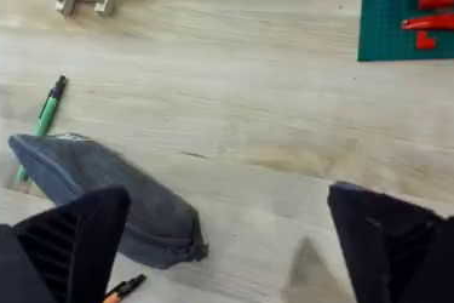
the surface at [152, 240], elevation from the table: 5 centimetres.
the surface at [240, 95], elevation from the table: 0 centimetres.
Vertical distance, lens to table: 43 centimetres.
